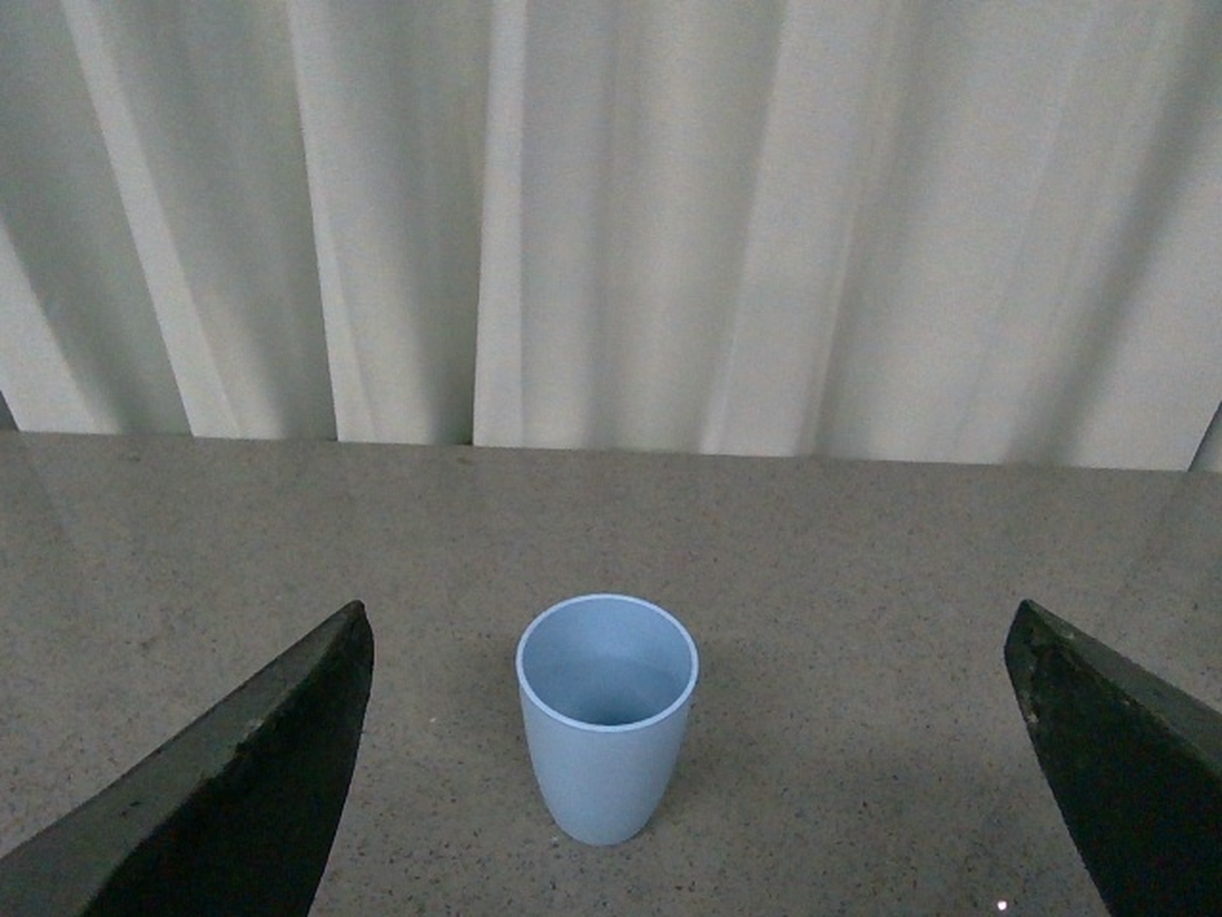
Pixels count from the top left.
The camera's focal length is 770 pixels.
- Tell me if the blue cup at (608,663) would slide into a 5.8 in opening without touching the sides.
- yes
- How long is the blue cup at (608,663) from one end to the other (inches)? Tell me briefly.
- around 4.4 in
